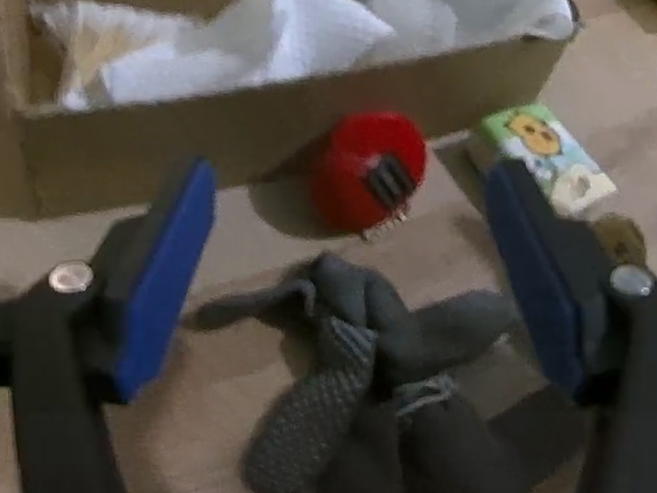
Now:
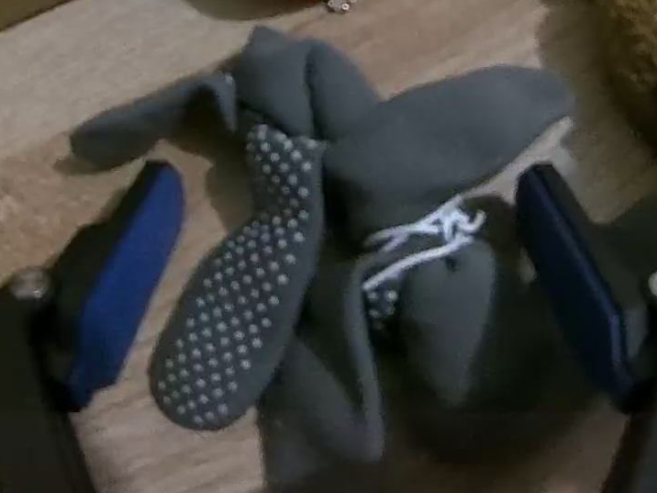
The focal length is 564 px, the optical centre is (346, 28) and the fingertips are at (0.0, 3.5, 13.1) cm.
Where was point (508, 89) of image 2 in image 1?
[481, 306]
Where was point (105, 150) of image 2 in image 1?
[214, 318]
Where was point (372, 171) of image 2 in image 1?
[402, 350]
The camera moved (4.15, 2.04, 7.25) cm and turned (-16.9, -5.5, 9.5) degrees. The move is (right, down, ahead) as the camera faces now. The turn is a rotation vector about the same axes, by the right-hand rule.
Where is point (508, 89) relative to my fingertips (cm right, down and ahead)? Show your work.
Match in image 1: (481, 306)
Lens distortion: too large to triangulate
Estimated depth ≈ 11.8 cm
Right of the camera = (x − centre x) × depth / focal length = (508 − 346) × 11.8 / 564 = 3.4 cm
Down from the camera = (y − centre y) × depth / focal length = (89 − 28) × 11.8 / 564 = 1.3 cm
Offset = (right, down, depth) − fingertips = (3.4, 1.3, 11.8) − (0.0, 3.5, 13.1) = (3.4, -2.2, -1.3) cm
Between the fingers? no
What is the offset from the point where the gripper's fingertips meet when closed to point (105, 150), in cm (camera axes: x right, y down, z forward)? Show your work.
Match in image 1: (214, 318)
Lens distortion: large, but it mostly cancels out here
Corrected for the turn = (214, 318) rotated by (16.9, 5.5, -9.5) degrees = (311, 140)
Parallax in x = 311 − 105 = 206 px
Pixels from centre = 311 − 346 = -35 px
Depth = (focal length × move right − pixels from centre × move ahead) / parallax = (564 × 4.15 − (-35) × 7.25) / 206 = (2340.6 − (-253.75)) / 206 = 2594.35 / 206 = 12.6 cm
Right of the camera ≈ -5.9 cm
Down from the camera ≈ 3.0 cm
Offset = (right, down, depth) − fingertips = (-5.9, 3.0, 12.6) − (0.0, 3.5, 13.1) = (-5.9, -0.5, -0.5) cm
Between the fingers? no
